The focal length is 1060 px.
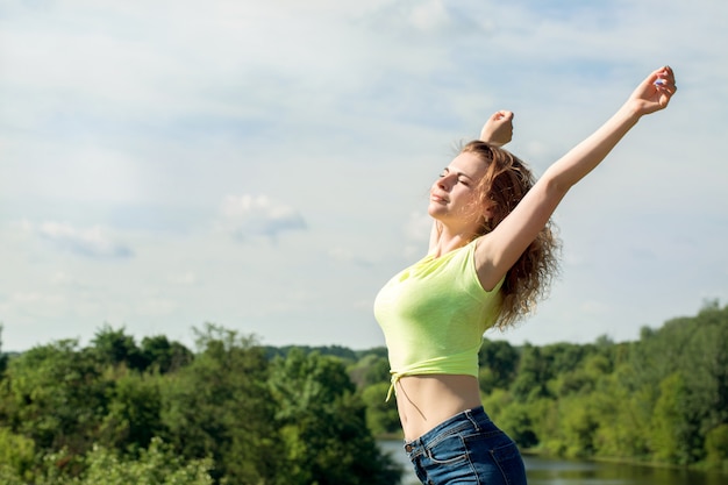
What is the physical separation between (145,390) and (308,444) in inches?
270

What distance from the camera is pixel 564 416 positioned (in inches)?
2539

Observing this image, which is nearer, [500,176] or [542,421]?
[500,176]

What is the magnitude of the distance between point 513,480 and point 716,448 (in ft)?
164

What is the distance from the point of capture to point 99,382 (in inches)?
1321

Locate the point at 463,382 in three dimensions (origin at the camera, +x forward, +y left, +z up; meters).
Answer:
(2.60, -0.24, -0.34)

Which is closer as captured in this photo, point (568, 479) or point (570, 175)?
point (570, 175)

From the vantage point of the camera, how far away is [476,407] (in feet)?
8.47

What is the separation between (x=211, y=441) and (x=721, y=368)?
25668 millimetres

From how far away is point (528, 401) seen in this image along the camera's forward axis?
241 ft

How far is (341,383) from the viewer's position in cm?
4838

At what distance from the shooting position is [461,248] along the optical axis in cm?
270

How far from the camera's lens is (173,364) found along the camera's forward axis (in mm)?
50312

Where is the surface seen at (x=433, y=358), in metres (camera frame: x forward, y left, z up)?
(2.60, -0.17, -0.29)

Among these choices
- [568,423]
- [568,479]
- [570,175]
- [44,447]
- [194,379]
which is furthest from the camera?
[568,423]

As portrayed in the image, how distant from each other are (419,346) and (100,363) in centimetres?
3446

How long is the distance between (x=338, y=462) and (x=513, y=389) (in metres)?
38.8

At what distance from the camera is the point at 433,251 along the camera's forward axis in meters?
2.99

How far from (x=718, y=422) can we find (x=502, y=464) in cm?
5078

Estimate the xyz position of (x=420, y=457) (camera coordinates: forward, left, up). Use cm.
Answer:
(263, -14, -53)

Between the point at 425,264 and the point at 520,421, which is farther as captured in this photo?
the point at 520,421

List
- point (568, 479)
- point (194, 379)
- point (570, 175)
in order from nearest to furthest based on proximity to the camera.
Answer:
point (570, 175), point (194, 379), point (568, 479)

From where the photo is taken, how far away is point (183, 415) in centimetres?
3516
